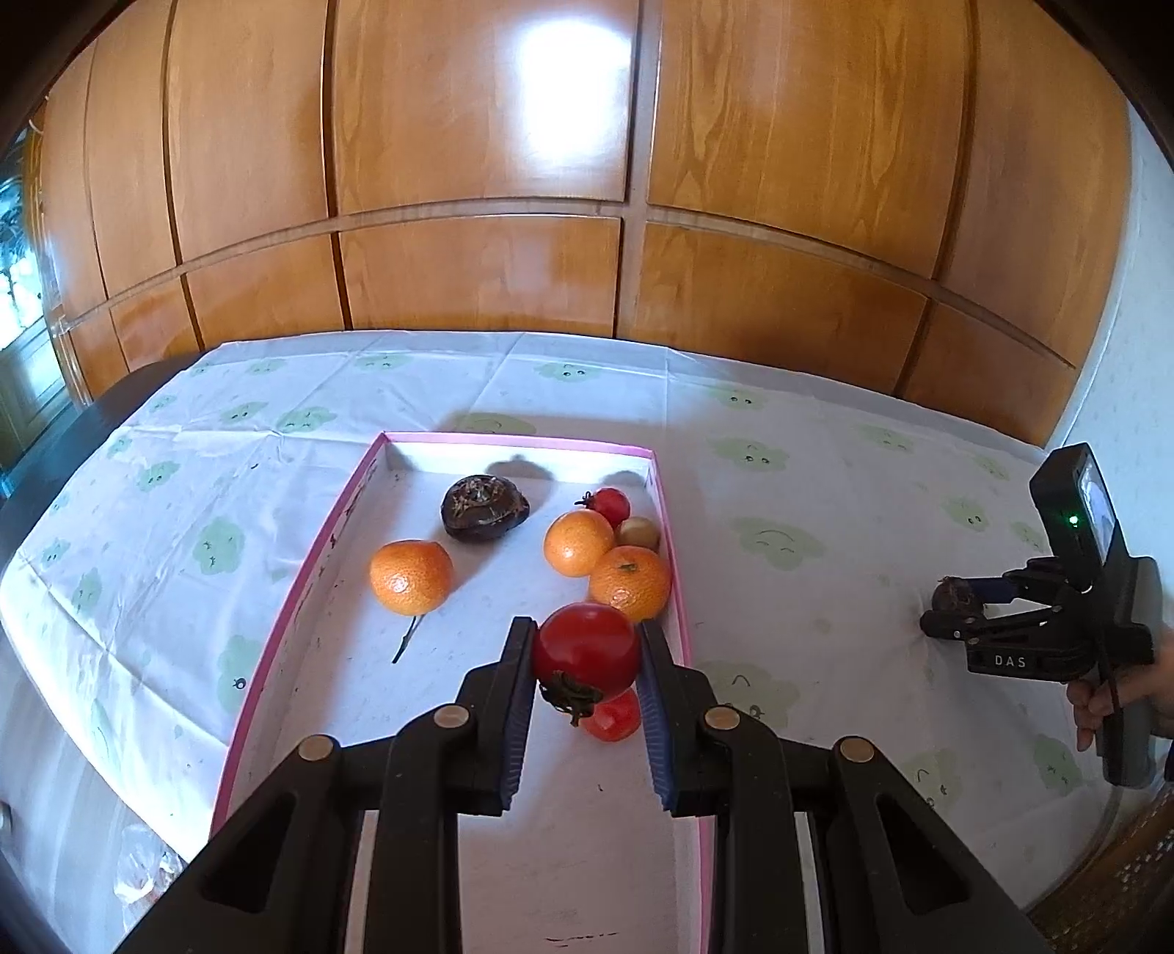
Am I right that the tomato at (588, 647) is wider than 4 centimetres?
Answer:
no
Does the tray or the red fruit at (609, 501) sit farther from the camera?
Answer:
the red fruit
